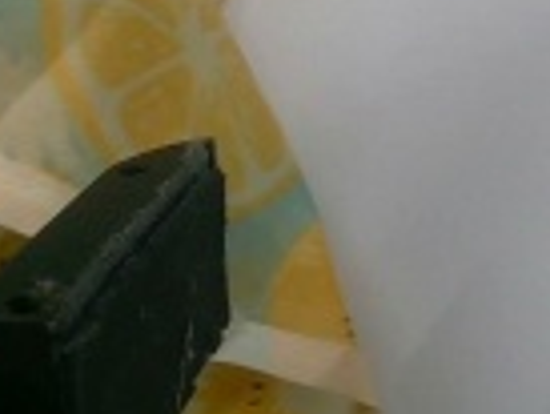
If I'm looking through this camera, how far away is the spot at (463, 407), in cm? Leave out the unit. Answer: 12.9
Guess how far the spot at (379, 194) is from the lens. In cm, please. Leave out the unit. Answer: 14.8
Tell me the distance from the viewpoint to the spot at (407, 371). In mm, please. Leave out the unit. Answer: 133
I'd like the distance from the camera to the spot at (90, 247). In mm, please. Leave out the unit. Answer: 78
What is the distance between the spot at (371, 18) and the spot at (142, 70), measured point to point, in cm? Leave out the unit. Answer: 6.0
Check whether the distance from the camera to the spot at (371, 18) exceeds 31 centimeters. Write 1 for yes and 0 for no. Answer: 0
